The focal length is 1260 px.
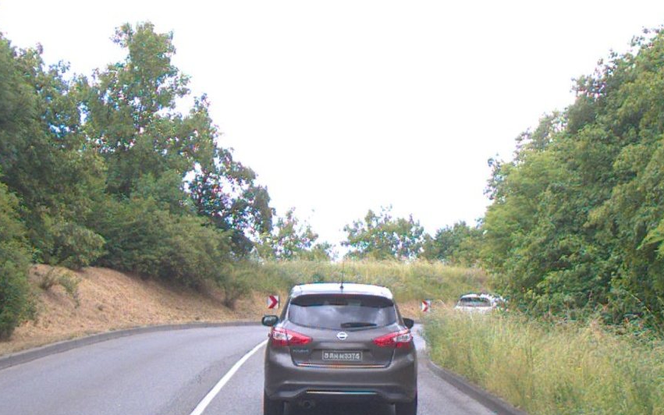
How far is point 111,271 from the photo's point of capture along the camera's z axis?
152 feet

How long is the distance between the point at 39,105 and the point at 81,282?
504 cm

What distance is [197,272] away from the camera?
159 feet

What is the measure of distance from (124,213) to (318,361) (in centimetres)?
3462

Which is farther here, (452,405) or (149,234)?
(149,234)

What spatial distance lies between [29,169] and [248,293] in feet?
59.1

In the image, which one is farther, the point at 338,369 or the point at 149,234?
the point at 149,234

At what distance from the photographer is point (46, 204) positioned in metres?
37.3

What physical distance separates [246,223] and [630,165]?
3966 cm

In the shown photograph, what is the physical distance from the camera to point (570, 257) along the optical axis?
22567mm

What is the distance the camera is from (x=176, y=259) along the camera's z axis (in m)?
48.9

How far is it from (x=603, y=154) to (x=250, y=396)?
9339 mm

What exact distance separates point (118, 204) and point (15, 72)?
18.6 meters

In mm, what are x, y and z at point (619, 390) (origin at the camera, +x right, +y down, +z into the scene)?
(2516, 1533, 10993)

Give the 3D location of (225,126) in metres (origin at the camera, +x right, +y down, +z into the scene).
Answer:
(-5.27, -3.79, 62.41)

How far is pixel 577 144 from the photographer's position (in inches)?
921

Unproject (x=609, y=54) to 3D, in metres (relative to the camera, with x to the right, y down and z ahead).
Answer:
(5.38, -2.81, 24.57)

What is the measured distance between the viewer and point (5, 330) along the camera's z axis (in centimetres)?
2588

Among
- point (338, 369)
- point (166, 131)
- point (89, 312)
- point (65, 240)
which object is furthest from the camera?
point (166, 131)

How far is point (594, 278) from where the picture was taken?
22.6 metres

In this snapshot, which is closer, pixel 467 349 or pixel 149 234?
pixel 467 349

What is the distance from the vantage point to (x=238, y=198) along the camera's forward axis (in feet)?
198

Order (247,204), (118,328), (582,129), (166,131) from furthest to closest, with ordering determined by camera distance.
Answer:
(247,204), (166,131), (118,328), (582,129)
